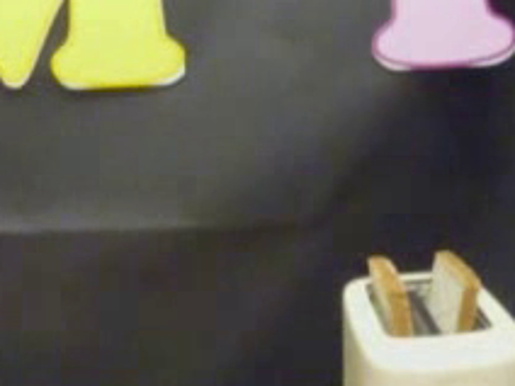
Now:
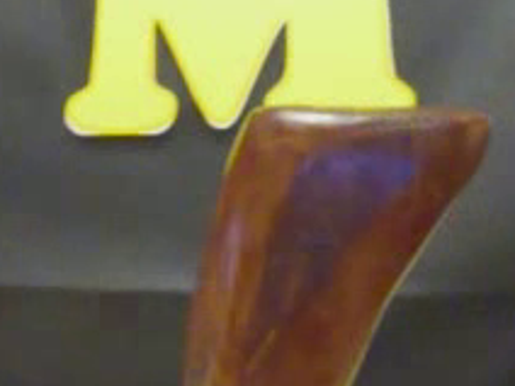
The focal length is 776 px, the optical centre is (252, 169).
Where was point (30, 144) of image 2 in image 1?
out of view
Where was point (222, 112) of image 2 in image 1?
[15, 74]
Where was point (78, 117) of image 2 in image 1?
out of view
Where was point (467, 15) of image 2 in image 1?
out of view
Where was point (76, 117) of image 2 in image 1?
out of view
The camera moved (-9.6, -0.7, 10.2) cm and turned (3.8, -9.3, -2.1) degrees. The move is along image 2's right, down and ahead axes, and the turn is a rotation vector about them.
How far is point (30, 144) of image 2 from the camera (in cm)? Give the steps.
In image 1: out of view, so can't triangulate
Depth ≈ 77.7 cm
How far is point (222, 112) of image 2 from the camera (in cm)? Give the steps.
In image 1: (15, 74)
Lens distortion: too large to triangulate
Depth ≈ 77.0 cm
